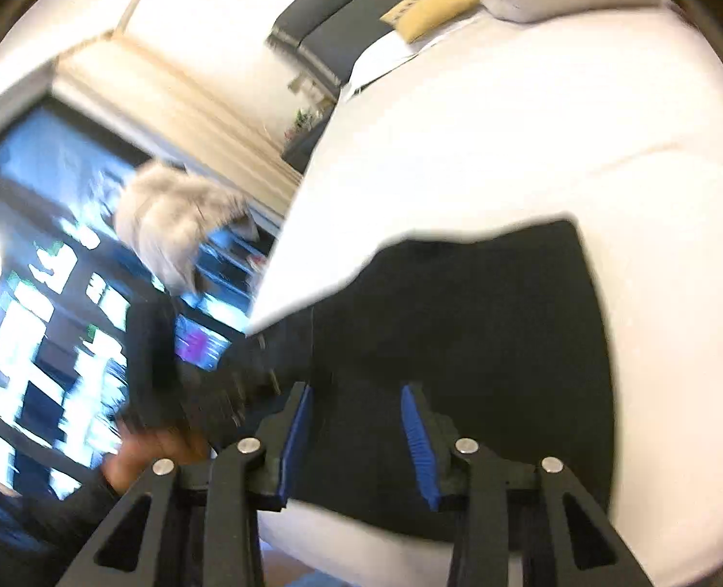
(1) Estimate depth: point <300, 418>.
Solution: 9.4 cm
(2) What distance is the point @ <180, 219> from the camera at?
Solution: 108.3 cm
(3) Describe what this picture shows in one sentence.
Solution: A gripper with blue-lined fingers is held over a piece of black fabric lying on a bed with a pale cover, with cushions at the far end and a window to the left.
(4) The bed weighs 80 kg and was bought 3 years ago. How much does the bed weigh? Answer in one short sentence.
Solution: The bed weighs 80 kg.
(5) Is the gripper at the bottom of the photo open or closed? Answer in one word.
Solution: Open
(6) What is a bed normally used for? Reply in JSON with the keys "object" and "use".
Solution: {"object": "bed", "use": "sleeping"}
